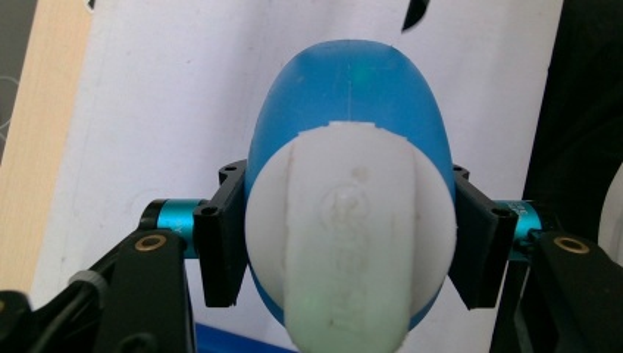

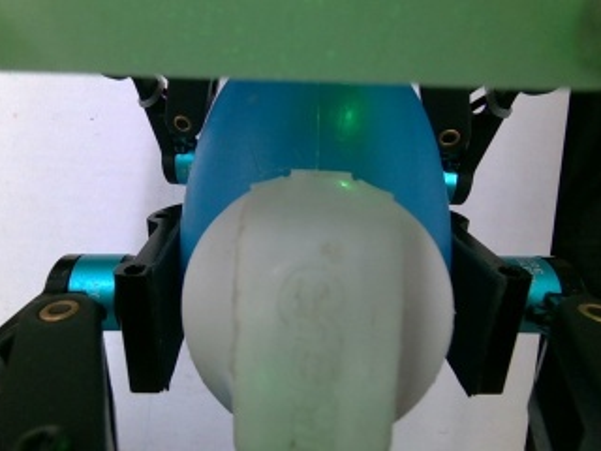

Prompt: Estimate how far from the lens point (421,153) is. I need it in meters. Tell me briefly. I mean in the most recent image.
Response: 0.082 m or so.

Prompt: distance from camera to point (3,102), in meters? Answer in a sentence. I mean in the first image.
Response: That's 0.427 m.

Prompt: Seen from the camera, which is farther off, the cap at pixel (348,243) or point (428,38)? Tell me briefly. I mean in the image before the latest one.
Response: Looks like point (428,38).

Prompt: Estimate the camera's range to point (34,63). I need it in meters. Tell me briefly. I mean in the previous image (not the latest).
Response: 0.388 m, roughly.

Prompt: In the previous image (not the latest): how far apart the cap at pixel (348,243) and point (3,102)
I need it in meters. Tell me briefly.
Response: roughly 0.571 m

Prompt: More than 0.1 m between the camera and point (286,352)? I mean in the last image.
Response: no

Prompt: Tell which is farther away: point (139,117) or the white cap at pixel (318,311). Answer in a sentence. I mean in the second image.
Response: The more distant is point (139,117).

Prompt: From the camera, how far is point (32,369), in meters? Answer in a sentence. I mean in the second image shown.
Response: It's about 0.055 m away.

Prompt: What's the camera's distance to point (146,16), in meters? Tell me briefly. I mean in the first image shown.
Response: 0.360 m from the camera.

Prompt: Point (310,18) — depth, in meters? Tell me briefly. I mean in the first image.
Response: 0.347 m, roughly.

